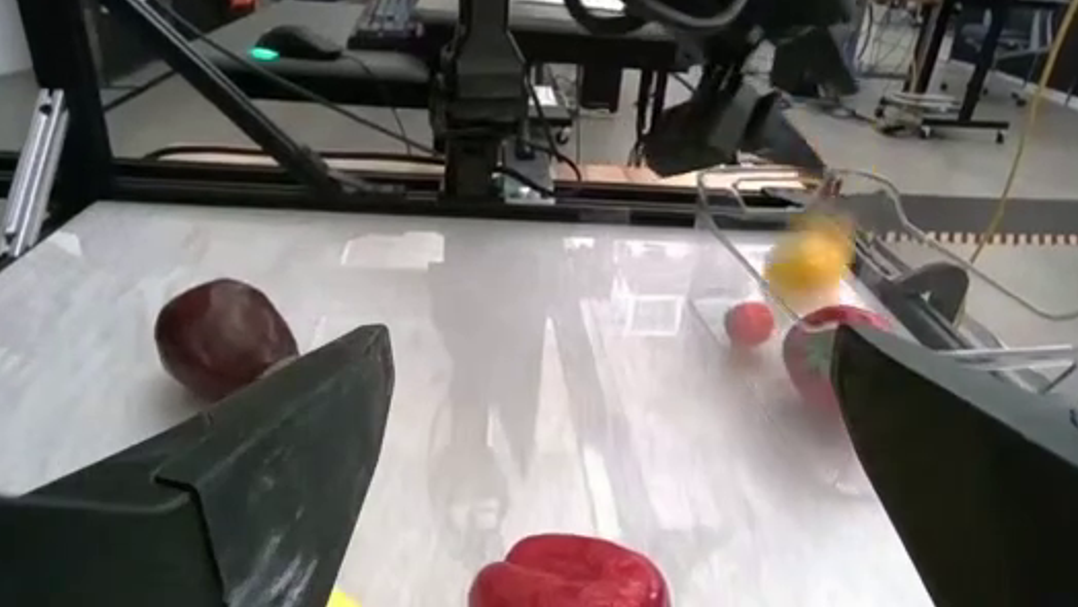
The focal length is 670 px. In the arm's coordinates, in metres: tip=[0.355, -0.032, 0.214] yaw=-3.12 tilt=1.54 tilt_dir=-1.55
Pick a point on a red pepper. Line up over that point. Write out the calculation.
Red pepper: pixel (564, 570)
Going straight down, the gripper lands: below the image
Error right in the image ~ 0.010 m
Error up in the image ~ 0.098 m
Image right, in the arm's axes = (cos(yaw), sin(yaw)) = (cos(-3.12), sin(-3.12)) = (-1.000, -0.022)
Image up, in the arm's axes = (-sin(yaw), cos(yaw)) = (0.022, -1.000)
Move = error right * image right + error up * image up = 0.010 * (-1.000, -0.022) + 0.098 * (0.022, -1.000) = (-0.008, -0.098) m
Goal = tip + move = (0.355, -0.032) + (-0.008, -0.098) = (0.347, -0.130) m
Length of the move = sqrt((-0.008)**2 + (-0.098)**2) = 0.098 m
Lined up to begin with (within 0.02 m)? 0.098 >= 0.02, so no
